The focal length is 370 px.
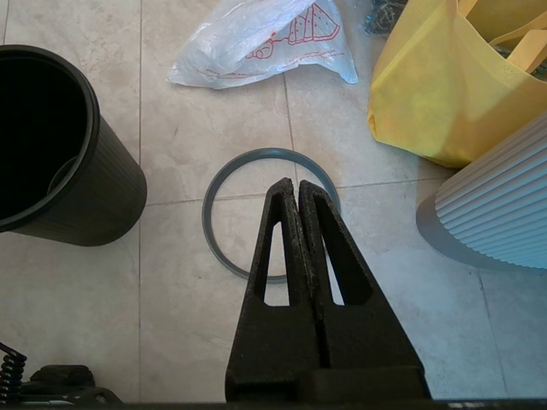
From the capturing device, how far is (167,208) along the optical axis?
0.687 m

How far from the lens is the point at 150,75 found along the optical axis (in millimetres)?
759

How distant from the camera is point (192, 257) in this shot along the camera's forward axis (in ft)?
2.171

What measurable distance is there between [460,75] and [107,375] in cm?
70.8

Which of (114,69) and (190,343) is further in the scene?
(114,69)

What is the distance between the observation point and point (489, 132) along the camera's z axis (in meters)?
0.502

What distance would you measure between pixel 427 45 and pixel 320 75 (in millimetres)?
252

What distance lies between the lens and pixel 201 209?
686mm

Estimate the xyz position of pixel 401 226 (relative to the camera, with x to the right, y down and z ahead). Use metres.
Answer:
(0.234, 0.040, 0.673)

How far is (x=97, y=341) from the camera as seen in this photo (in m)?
0.625

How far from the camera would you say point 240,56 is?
26.46 inches

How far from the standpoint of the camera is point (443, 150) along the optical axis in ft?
1.972

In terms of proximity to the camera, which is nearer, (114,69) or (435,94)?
(435,94)

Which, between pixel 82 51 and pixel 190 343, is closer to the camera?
pixel 190 343

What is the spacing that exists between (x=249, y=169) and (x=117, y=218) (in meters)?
0.253

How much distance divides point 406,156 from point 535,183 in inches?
13.36

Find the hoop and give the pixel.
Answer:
[212,227]

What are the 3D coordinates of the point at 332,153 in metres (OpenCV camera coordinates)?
(0.113, -0.099, 0.713)
